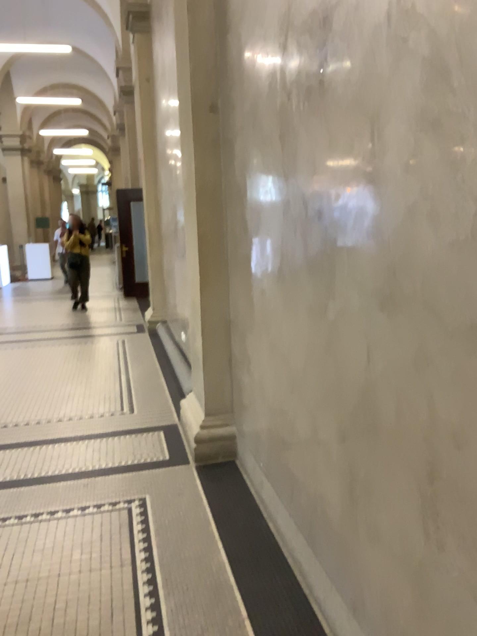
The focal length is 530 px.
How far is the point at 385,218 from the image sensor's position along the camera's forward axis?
4.49 feet

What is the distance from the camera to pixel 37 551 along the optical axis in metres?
2.51

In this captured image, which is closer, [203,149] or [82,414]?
[203,149]

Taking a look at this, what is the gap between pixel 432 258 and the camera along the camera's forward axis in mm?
1181

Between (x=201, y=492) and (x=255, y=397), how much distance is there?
26.7 inches

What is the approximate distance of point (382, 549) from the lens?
1.51m

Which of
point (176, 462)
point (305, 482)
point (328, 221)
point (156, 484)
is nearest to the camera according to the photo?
point (328, 221)

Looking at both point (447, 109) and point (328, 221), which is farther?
point (328, 221)

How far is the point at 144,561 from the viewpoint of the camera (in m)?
2.42

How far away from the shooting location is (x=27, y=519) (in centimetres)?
279

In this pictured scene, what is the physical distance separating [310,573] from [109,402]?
281 cm

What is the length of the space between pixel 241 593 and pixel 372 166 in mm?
1758

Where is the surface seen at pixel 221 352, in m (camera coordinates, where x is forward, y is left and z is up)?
(3.32, 0.11, -0.23)

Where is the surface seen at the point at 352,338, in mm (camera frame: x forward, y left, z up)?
(1608, -341, -66)

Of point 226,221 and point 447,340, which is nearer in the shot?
point 447,340

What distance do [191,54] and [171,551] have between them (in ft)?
9.23

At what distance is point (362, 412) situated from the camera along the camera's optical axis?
1576 millimetres

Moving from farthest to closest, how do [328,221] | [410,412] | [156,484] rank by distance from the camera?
[156,484], [328,221], [410,412]

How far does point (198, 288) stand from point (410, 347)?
2231mm

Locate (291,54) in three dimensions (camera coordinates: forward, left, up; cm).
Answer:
(194, -19, 95)

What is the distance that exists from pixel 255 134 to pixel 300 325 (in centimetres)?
96

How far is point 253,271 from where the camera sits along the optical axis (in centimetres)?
266

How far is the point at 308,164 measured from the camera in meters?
1.87
